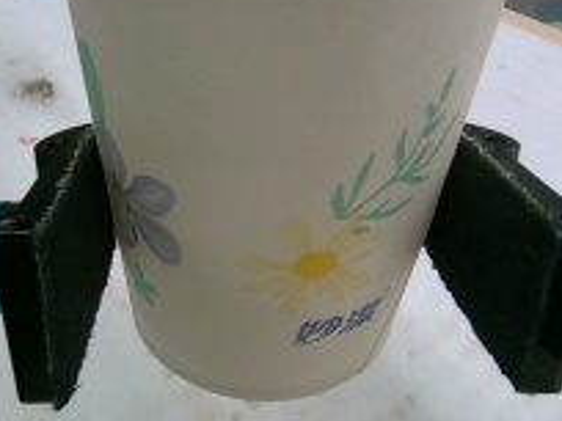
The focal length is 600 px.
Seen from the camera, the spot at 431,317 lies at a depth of 234mm.
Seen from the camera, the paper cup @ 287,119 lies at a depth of 65mm.
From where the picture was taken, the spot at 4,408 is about 187mm away.
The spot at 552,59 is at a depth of 420mm.
